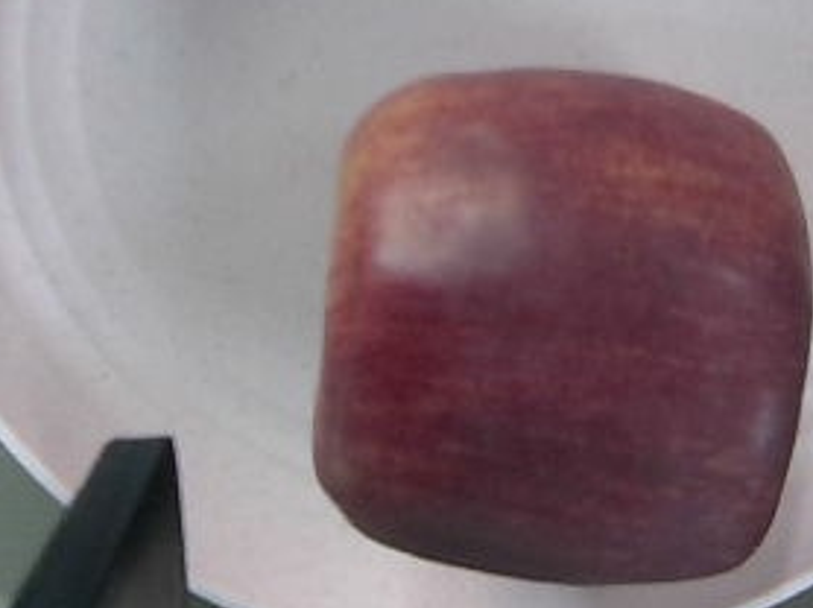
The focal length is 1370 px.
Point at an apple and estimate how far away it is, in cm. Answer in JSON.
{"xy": [565, 331], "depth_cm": 16.9}
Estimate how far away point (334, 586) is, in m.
0.248
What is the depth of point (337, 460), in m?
0.181
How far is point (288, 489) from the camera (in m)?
0.251
